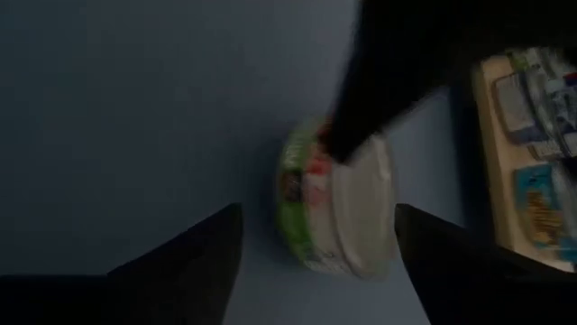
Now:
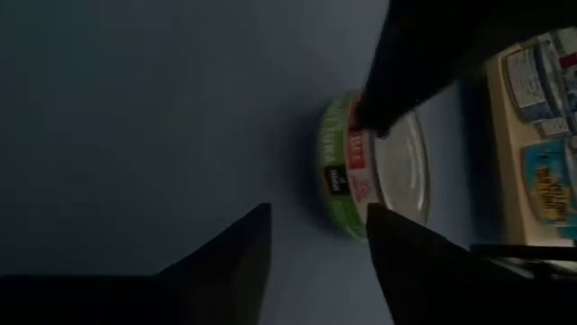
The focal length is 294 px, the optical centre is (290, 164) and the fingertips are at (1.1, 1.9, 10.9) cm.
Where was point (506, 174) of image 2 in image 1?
[497, 197]
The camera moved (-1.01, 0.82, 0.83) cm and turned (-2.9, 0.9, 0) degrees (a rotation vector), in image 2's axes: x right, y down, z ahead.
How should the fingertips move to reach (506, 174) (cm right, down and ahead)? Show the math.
In image 1: (497, 197)
Lens distortion: small
With the camera's turn undone = (497, 197) rotated by (2.9, -0.9, 0) degrees = (489, 182)
Disparity in x = 489 − 506 = -17 px
Pixels from centre = 489 − 290 = 199 px
Depth = (focal length × move right − pixels from centre × move ahead) ÷ disparity = (294 × (-1.01) − 199 × 0.83) ÷ (-17) = (-296.94 − 165.17) ÷ (-17) = -462.11 ÷ (-17) = 27.2 cm
Right of the camera ≈ 20.2 cm
Down from the camera ≈ 0.9 cm
From the fingertips = (right, down, depth) − fingertips = (20.2, 0.9, 27.2) − (1.1, 1.9, 10.9) = (19.1, -1.0, 16.3) cm
Would the fingertips close on that exact spot? no
